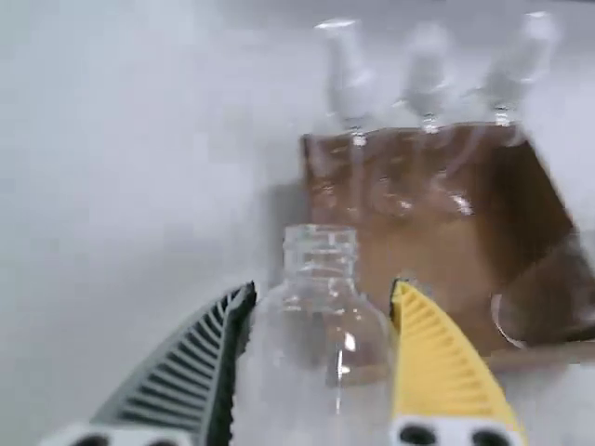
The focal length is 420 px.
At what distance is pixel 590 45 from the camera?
0.378 meters

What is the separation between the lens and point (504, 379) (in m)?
0.260

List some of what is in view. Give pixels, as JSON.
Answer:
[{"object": "open-necked bottle", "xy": [321, 326]}]

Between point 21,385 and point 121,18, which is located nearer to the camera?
point 21,385

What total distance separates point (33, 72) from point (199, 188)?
161mm

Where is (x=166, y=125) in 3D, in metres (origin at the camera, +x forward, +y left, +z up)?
(0.319, 0.093, 0.072)

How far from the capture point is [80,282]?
267mm

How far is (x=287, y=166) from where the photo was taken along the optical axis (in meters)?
0.311

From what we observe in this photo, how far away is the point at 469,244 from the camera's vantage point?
11.53 inches

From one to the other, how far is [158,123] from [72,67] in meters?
0.083

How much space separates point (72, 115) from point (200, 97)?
0.094 meters

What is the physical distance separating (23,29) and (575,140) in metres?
0.452

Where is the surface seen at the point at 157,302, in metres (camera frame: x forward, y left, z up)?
(0.264, 0.082, -0.051)

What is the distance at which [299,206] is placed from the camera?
0.298m

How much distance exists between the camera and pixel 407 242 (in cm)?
29.1

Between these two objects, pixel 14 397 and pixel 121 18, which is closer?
pixel 14 397

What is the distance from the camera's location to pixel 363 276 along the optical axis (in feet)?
0.914
